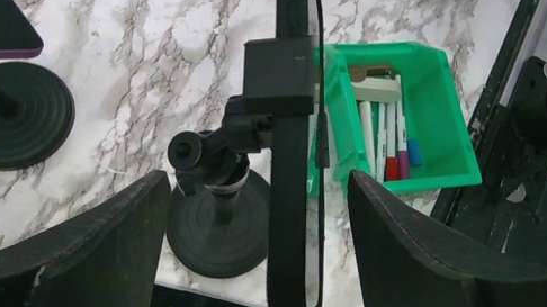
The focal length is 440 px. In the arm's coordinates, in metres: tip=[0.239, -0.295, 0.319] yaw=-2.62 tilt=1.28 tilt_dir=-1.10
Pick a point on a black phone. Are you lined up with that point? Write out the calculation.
Black phone: at (295, 262)
Spot straight below the gripper: (258, 180)
Gap right in the picture ≈ 0.010 m
Gap up in the picture ≈ -0.028 m
Picture right, in the arm's axes = (cos(yaw), sin(yaw)) = (cos(-2.62), sin(-2.62)) = (-0.867, -0.498)
Picture up, in the arm's axes = (-sin(yaw), cos(yaw)) = (0.498, -0.867)
Move = gap right × picture right + gap up × picture up = 0.010 × (-0.867, -0.498) + (-0.028) × (0.498, -0.867) = (-0.023, 0.019) m
Goal = tip + move = (0.239, -0.295) + (-0.023, 0.019) = (0.216, -0.276) m
Length of the move = √((-0.023)² + 0.019²) = 0.030 m
Lined up (within 0.02 m)? 0.030 ≥ 0.02, so no
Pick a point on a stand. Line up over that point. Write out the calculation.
Stand: at (10, 116)
Spot straight below the gripper: (258, 180)
Gap right in the picture ≈ -0.208 m
Gap up in the picture ≈ 0.132 m
Picture right, in the arm's axes = (cos(yaw), sin(yaw)) = (cos(-2.62), sin(-2.62)) = (-0.867, -0.498)
Picture up, in the arm's axes = (-sin(yaw), cos(yaw)) = (0.498, -0.867)
Move = gap right × picture right + gap up × picture up = -0.208 × (-0.867, -0.498) + 0.132 × (0.498, -0.867) = (0.246, -0.011) m
Goal = tip + move = (0.239, -0.295) + (0.246, -0.011) = (0.485, -0.306) m
Length of the move = √(0.246² + (-0.011)²) = 0.246 m
Lined up to begin with (within 0.02 m)? 0.246 ≥ 0.02, so no
